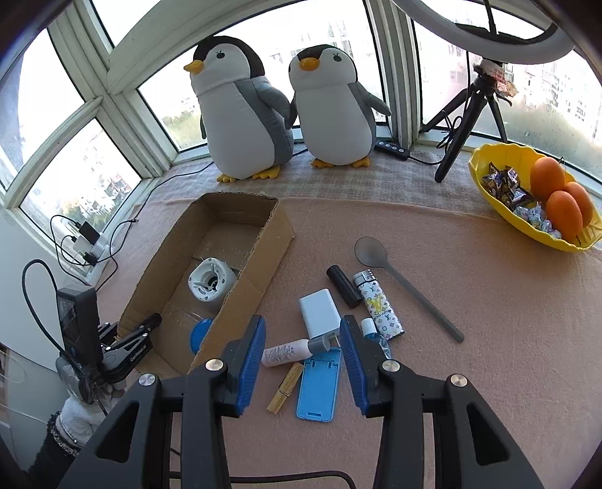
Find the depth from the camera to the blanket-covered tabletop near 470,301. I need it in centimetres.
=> 20.3
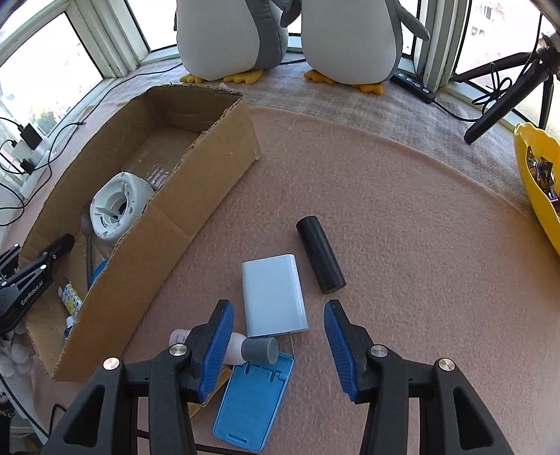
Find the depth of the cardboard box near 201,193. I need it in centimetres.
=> 15.8
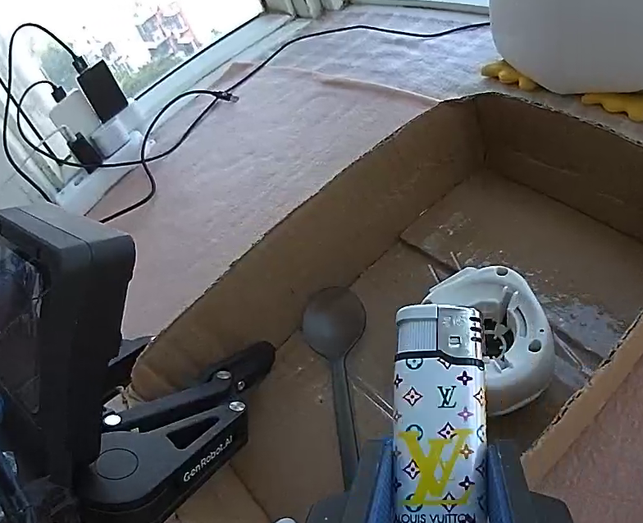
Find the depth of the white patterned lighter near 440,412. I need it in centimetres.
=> 10.8
